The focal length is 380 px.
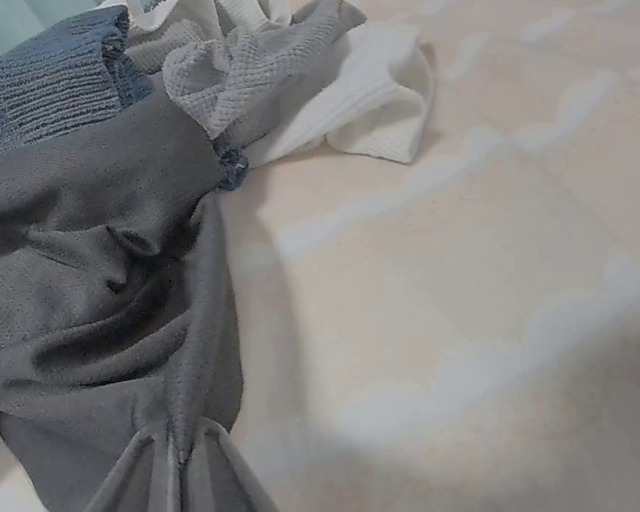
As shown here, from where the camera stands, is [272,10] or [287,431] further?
[272,10]

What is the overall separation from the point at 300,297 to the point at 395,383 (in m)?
0.045

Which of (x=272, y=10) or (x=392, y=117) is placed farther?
(x=272, y=10)

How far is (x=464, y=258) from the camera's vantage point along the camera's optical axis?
0.130 m

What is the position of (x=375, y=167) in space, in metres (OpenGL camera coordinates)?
(0.025, 0.038, -0.171)

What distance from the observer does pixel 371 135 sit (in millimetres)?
168

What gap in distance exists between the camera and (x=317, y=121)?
17.0 centimetres

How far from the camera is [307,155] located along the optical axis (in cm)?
19.0

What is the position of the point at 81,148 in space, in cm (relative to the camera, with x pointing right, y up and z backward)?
(-9.3, 4.3, -12.8)

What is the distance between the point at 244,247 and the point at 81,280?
7.0 centimetres

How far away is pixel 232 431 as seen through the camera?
11.0 centimetres

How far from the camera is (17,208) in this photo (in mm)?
120

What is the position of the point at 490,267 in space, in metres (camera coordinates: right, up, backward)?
(0.054, -0.004, -0.125)

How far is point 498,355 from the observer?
0.353ft

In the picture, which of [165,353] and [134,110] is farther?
[134,110]

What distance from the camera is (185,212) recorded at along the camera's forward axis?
0.148m

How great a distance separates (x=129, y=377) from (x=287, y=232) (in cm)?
8.5

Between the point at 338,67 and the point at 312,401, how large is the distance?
0.149 metres

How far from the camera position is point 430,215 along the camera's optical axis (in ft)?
0.477

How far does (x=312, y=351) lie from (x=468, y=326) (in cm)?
4.7

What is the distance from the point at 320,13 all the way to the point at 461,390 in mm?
205
